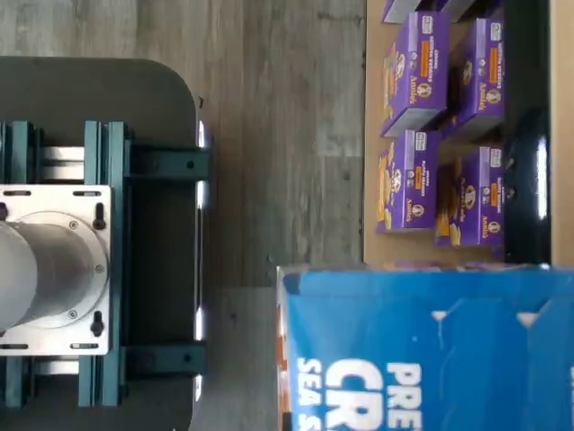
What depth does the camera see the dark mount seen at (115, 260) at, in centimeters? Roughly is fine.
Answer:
roughly 60 centimeters
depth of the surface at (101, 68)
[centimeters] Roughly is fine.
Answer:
roughly 67 centimeters
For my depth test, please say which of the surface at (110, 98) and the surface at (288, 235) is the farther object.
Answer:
the surface at (288, 235)
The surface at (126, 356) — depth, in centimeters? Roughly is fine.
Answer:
roughly 63 centimeters
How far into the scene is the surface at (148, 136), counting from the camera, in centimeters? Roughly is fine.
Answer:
roughly 67 centimeters
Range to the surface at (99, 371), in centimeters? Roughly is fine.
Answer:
roughly 61 centimeters
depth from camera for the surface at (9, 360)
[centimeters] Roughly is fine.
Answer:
roughly 60 centimeters
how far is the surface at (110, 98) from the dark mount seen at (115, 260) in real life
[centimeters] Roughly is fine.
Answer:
roughly 21 centimeters
